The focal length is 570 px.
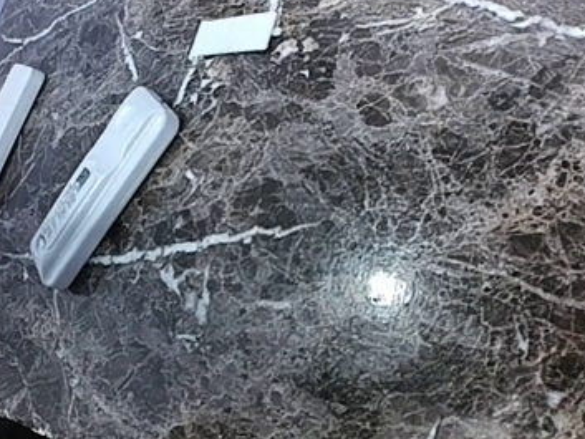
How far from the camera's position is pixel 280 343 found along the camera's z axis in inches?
9.12

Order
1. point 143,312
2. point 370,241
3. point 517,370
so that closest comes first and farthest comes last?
point 517,370
point 370,241
point 143,312

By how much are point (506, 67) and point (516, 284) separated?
3.33 inches

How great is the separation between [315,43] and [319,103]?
0.116 feet

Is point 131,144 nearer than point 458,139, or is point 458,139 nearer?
point 458,139

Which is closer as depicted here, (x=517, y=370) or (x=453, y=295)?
(x=517, y=370)

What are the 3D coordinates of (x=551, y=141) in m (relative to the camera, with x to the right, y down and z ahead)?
(0.094, -0.027, 0.190)

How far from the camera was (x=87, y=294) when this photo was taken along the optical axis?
12.48 inches

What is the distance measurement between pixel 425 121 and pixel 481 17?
5.2cm

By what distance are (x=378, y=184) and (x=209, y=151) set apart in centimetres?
10.3

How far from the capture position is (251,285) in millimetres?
249

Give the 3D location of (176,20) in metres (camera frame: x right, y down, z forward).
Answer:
(-0.073, -0.130, 0.350)

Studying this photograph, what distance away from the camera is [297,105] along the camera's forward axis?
0.873 ft

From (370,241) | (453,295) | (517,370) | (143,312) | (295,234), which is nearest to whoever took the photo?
(517,370)

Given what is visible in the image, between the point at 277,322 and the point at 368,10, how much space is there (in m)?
0.150

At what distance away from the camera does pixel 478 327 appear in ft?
0.614

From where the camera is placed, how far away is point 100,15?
419 millimetres

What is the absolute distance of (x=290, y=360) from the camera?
8.90 inches

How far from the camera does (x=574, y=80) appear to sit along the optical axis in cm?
19.0

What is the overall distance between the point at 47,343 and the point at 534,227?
11.31 inches

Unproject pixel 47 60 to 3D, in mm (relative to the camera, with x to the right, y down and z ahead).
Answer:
(-215, -143, 458)

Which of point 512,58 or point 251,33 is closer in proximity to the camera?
point 512,58

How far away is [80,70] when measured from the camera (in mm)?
409
